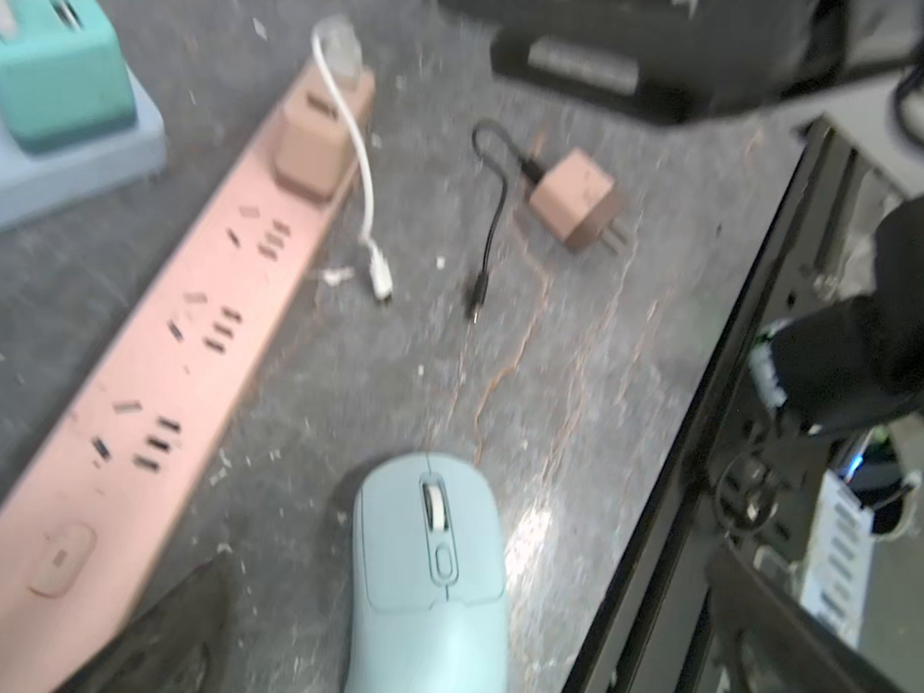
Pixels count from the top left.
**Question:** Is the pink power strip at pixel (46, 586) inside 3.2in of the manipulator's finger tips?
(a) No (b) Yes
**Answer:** a

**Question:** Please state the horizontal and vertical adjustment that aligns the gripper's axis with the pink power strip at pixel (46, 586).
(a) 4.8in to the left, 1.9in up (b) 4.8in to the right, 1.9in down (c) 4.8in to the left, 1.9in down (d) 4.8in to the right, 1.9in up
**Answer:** c

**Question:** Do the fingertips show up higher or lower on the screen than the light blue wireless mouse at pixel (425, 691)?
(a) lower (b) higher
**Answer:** b

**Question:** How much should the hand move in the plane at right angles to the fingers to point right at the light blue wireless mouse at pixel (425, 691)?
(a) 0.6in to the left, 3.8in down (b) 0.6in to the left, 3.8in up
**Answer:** a

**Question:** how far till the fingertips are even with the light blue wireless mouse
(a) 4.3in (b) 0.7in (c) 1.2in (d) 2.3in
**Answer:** c

